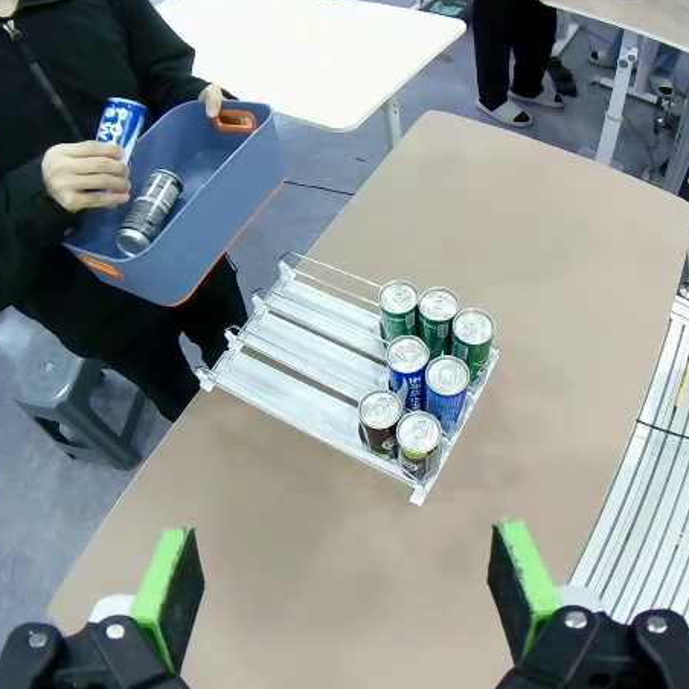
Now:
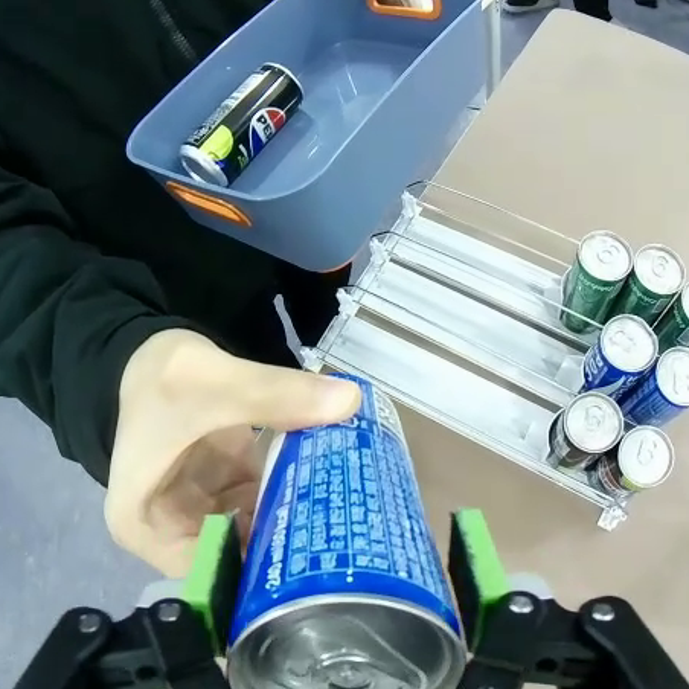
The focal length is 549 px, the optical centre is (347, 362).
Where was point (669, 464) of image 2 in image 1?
[438, 438]
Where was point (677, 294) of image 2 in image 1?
[451, 321]
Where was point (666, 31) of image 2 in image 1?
[582, 115]
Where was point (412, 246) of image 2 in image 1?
[284, 301]
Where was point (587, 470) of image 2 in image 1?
[395, 454]
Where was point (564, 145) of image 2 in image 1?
[411, 223]
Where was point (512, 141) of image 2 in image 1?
[370, 221]
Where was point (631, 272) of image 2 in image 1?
[416, 307]
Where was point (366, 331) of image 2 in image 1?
[247, 362]
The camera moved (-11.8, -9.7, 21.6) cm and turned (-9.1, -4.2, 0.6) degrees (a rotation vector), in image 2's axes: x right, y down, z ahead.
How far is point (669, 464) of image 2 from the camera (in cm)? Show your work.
In image 1: (438, 438)
Lens distortion: too large to triangulate
Estimated depth ≈ 39.7 cm
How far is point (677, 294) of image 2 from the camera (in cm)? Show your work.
In image 1: (451, 321)
Lens distortion: too large to triangulate
Estimated depth ≈ 43.4 cm
